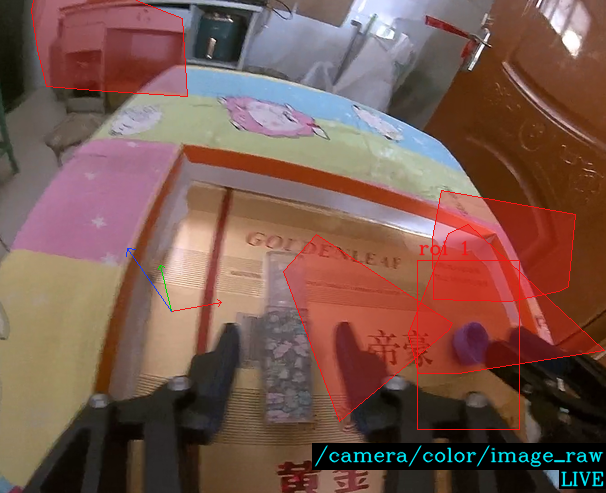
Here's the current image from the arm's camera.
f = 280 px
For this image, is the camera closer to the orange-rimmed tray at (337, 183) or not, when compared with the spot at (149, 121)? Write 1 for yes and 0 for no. 1
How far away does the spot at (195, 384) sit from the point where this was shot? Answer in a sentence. The distance from the camera to the spot at (195, 384) is 7.4cm.
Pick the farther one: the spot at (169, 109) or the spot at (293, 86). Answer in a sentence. When the spot at (169, 109) and the spot at (293, 86) are compared by camera distance, the farther is the spot at (293, 86).
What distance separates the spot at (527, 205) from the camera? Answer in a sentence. In camera coordinates, the spot at (527, 205) has a depth of 50.5cm.
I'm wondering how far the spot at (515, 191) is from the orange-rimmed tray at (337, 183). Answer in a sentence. Measured point to point, the orange-rimmed tray at (337, 183) and the spot at (515, 191) are 62.4cm apart.
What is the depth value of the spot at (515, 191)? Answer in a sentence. The spot at (515, 191) has a depth from the camera of 54.1cm.
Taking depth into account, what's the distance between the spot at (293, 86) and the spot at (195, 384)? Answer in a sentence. The distance separating the spot at (293, 86) and the spot at (195, 384) is roughly 45.6cm.
